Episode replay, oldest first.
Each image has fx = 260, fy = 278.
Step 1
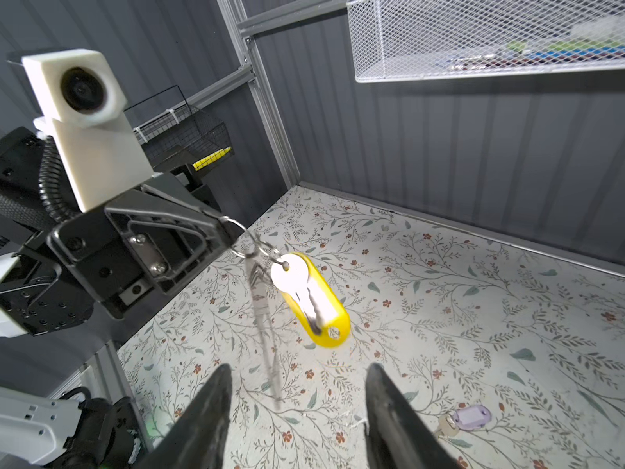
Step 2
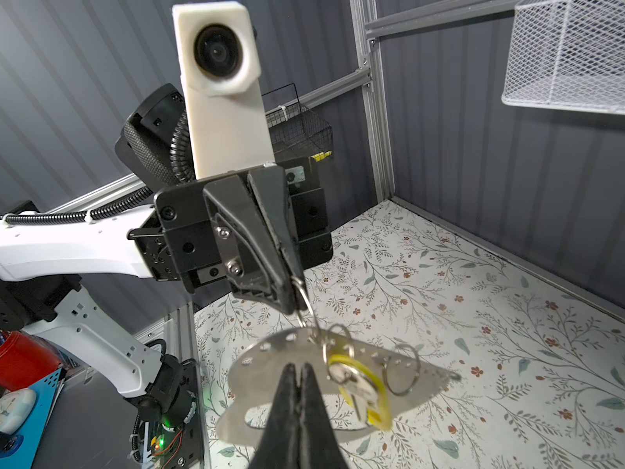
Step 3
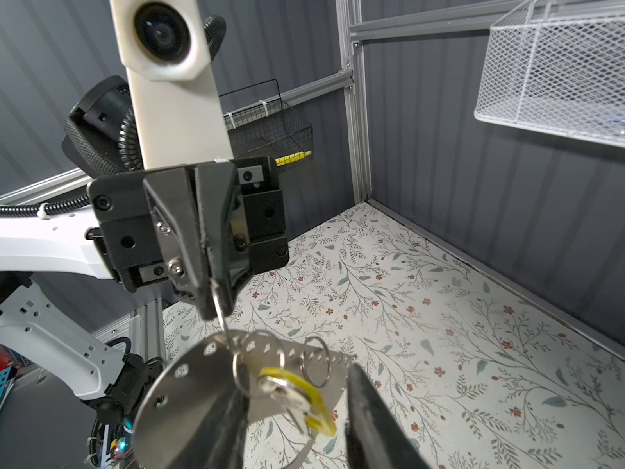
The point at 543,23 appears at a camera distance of 29.0 cm.
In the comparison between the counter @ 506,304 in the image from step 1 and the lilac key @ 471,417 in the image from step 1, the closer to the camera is the lilac key.
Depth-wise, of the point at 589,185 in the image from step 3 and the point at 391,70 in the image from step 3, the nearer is the point at 589,185 in the image from step 3.
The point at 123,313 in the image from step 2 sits 72.0 cm from the camera.
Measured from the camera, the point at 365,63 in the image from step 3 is 70.8 cm away.
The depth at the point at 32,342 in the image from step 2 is 68.0 cm.
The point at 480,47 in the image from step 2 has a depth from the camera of 48.9 cm.
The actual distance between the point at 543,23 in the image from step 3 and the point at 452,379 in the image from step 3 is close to 47.8 cm.
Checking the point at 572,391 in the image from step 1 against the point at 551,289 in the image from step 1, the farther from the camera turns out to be the point at 551,289 in the image from step 1.
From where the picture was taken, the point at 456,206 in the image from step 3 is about 65.9 cm away.
